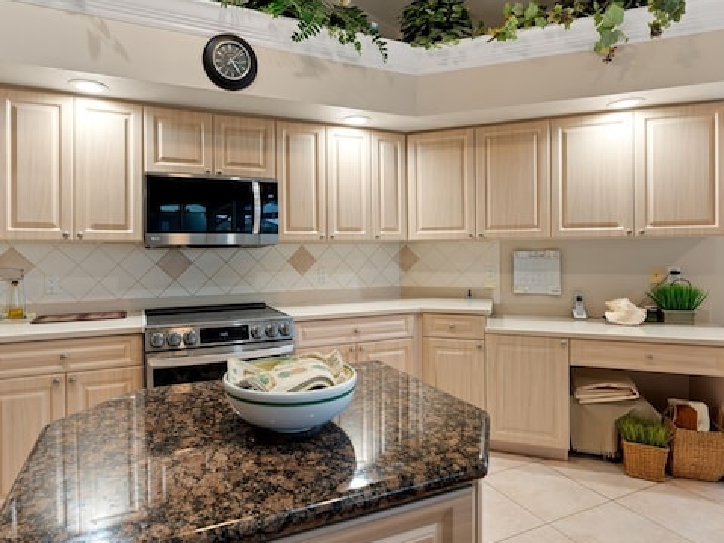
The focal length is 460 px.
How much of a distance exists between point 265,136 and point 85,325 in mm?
1613

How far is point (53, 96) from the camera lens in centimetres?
244

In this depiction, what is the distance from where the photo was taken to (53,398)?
2216 mm

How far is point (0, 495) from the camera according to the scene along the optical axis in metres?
2.12

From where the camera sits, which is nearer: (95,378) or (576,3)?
(95,378)

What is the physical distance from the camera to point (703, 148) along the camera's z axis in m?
3.01

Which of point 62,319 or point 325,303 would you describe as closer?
point 62,319

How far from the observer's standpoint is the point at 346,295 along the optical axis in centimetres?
379

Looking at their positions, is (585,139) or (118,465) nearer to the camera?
(118,465)

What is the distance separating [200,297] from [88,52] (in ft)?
5.33

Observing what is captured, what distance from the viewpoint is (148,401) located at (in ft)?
4.18

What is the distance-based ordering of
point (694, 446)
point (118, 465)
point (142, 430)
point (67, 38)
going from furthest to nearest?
1. point (694, 446)
2. point (67, 38)
3. point (142, 430)
4. point (118, 465)

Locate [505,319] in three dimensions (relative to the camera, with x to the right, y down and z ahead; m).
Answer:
(1.05, 0.36, 3.49)

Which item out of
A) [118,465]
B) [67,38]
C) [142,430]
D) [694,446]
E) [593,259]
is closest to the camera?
[118,465]

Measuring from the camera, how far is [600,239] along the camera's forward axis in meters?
3.47

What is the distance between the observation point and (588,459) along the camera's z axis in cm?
313

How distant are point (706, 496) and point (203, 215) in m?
3.29

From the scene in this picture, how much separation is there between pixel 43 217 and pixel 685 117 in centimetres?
389

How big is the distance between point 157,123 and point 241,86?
22.6 inches

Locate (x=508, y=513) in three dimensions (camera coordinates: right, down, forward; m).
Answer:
(0.76, 1.27, 2.49)

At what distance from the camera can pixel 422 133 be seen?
11.8 ft

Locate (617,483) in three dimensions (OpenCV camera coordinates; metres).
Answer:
(1.48, 1.24, 2.82)

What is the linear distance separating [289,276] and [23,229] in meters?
1.75
